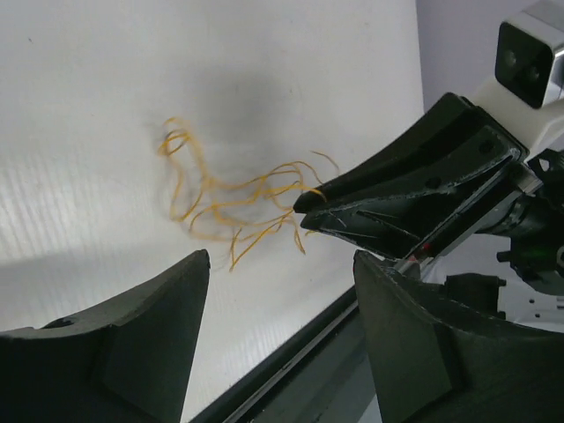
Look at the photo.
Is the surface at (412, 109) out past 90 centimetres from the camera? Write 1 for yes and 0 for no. 0
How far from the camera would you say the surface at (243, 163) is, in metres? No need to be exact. The camera is 0.28 metres from the surface at (243, 163).
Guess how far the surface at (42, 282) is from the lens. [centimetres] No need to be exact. Close to 16 centimetres.
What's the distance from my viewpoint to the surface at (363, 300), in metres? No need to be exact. 0.13 metres.
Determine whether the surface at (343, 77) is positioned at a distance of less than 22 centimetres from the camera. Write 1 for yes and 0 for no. 0
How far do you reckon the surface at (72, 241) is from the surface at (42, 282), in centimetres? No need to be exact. I get 2 centimetres.
